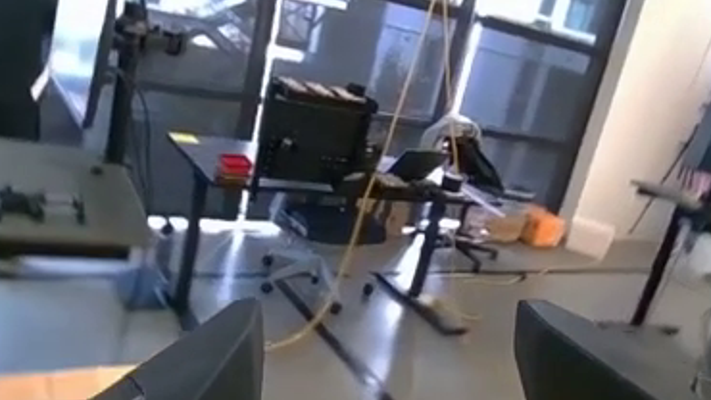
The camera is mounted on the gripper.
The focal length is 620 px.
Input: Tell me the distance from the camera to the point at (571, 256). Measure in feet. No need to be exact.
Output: 17 ft.
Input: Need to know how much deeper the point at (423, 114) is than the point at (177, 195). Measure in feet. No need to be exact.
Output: 4 ft.
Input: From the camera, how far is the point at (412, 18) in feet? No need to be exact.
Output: 15 ft.
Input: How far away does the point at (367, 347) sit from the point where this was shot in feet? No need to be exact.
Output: 10 ft.
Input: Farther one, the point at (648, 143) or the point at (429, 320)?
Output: The point at (648, 143).
